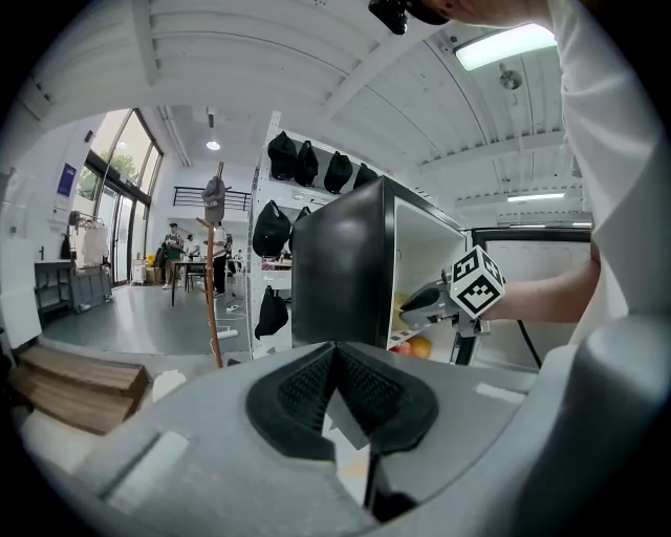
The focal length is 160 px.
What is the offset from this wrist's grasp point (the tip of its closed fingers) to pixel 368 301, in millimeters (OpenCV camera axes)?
(35, -6, 92)

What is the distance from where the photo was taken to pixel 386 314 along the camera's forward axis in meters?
0.193

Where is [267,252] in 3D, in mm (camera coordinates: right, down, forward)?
(-318, -63, 711)

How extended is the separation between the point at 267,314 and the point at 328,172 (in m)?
0.859

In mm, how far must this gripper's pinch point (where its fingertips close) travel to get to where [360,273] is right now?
117

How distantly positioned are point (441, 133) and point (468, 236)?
95.26 inches

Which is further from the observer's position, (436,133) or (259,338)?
(436,133)

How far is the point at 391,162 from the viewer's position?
2.315m

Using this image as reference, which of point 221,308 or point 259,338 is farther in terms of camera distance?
point 221,308

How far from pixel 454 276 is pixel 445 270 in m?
0.037

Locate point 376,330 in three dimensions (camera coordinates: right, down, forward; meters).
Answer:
(0.053, 0.083, 0.190)

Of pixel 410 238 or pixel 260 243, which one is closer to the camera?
pixel 410 238

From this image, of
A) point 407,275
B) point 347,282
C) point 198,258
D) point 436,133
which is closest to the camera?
point 347,282

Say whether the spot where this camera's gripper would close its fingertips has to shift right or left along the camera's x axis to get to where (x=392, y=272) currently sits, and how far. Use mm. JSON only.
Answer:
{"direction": "right", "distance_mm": 65}

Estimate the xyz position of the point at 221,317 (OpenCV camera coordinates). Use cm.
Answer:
(-169.5, 77.2, 200.9)

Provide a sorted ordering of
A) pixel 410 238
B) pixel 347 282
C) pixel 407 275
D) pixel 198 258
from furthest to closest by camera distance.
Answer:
pixel 198 258, pixel 407 275, pixel 410 238, pixel 347 282

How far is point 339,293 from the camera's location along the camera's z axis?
256mm

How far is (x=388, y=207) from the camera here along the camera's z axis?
0.609ft

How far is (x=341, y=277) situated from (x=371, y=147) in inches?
102.86

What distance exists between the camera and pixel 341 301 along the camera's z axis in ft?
0.824

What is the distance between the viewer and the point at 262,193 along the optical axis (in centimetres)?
71.0

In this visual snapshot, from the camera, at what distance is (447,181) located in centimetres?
271.3

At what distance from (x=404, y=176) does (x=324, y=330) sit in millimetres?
2985

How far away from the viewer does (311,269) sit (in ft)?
1.115

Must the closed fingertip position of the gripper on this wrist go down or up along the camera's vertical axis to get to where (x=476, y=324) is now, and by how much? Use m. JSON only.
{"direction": "down", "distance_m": 0.055}

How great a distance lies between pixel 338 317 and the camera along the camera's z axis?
25.7 cm

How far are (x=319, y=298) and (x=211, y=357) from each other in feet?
5.272
